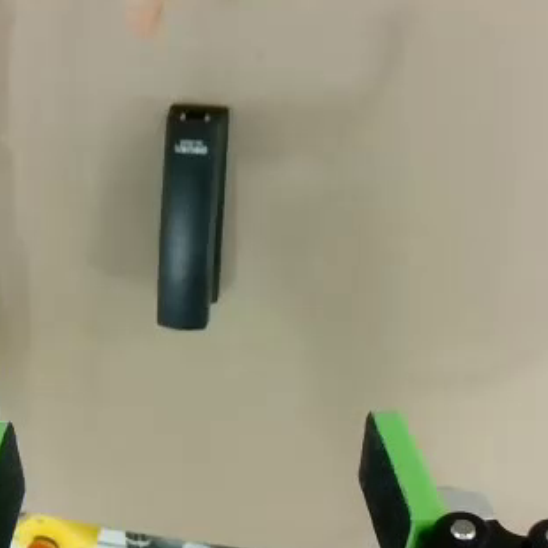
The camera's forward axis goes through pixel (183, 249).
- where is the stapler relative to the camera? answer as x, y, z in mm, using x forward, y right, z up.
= (325, 4, 17)
